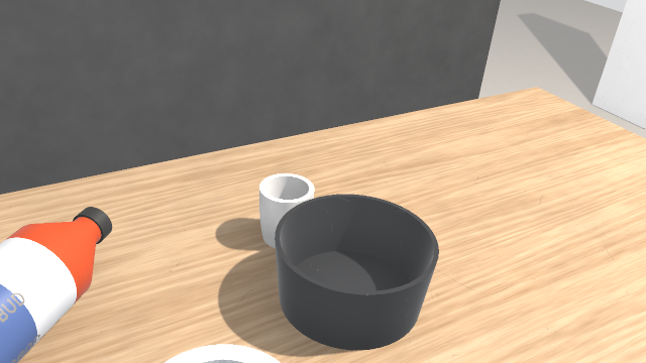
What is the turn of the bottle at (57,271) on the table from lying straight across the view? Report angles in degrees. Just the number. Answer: 73
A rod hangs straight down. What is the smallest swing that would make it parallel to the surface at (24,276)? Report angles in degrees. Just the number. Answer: 55
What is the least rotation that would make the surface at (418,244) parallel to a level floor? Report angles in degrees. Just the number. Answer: 85
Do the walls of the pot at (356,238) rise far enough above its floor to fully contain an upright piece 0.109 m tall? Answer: no
